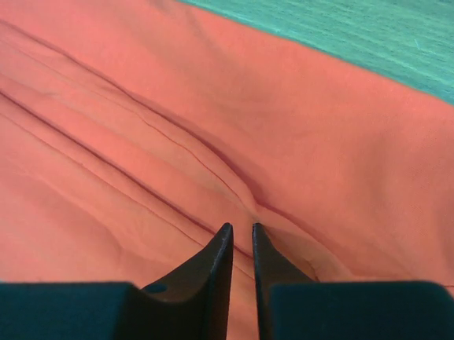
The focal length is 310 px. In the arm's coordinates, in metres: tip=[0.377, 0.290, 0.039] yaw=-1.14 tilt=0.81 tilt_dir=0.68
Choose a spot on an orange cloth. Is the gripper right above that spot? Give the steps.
Orange cloth: pixel (161, 121)
Where the gripper would land: (248, 225)
Gap right in the picture: about -0.049 m
Gap up in the picture: about 0.057 m
Picture right, in the arm's axes = (cos(yaw), sin(yaw)) = (cos(-1.14), sin(-1.14)) = (0.418, -0.909)
Picture up, in the arm's axes = (-sin(yaw), cos(yaw)) = (0.909, 0.418)
Move = gap right * picture right + gap up * picture up = -0.049 * (0.418, -0.909) + 0.057 * (0.909, 0.418) = (0.031, 0.068) m
Target = tip + move = (0.377, 0.290) + (0.031, 0.068) = (0.408, 0.358) m
Distance to move = sqrt(0.031^2 + 0.068^2) = 0.075 m
Lined up (within 0.02 m)? 0.075 >= 0.02, so no
